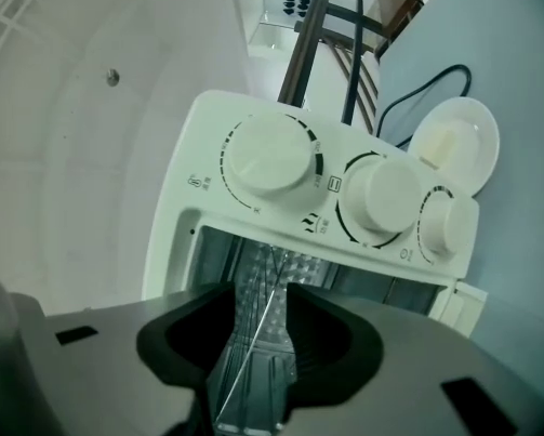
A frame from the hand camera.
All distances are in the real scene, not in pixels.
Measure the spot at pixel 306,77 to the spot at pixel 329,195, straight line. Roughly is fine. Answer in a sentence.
The segment joining the spot at pixel 306,77 and the spot at pixel 329,195 has a length of 575 mm.

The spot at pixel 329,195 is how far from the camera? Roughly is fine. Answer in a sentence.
Along the camera's viewing axis, the spot at pixel 329,195 is 81 mm out.

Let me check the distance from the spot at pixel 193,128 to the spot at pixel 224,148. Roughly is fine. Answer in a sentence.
The actual distance between the spot at pixel 193,128 and the spot at pixel 224,148 is close to 23 mm.

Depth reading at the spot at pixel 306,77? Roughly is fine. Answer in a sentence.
From the lens, the spot at pixel 306,77 is about 428 mm away.

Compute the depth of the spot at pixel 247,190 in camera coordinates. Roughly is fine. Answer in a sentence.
The spot at pixel 247,190 is at a depth of 77 mm.

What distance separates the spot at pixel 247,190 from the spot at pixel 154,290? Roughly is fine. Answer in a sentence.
The 3D distance between the spot at pixel 247,190 and the spot at pixel 154,290 comes to 82 mm.

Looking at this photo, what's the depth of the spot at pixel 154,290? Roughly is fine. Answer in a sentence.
The camera's distance to the spot at pixel 154,290 comes out to 81 mm.

